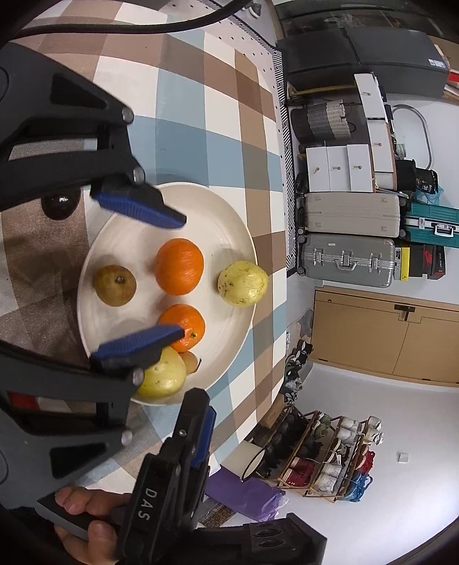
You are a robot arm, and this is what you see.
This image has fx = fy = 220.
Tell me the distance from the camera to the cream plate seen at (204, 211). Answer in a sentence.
The camera is 22.7 centimeters from the cream plate seen at (204, 211).
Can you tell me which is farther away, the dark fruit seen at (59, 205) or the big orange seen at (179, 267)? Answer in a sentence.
The big orange is deeper.
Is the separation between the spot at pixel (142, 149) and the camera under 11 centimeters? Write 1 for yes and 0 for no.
0
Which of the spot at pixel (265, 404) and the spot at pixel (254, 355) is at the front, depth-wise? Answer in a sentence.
The spot at pixel (254, 355) sits closer.
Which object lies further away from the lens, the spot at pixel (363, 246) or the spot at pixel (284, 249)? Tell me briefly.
The spot at pixel (363, 246).
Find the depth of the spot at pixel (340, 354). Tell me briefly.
Approximately 262.8 centimeters.
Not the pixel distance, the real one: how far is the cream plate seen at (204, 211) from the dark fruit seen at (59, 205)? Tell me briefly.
Roughly 15.1 centimeters in a straight line.
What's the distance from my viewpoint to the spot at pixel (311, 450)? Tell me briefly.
Maybe 125.6 centimeters.
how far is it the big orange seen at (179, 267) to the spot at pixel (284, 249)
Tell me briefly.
Around 29.9 centimeters.
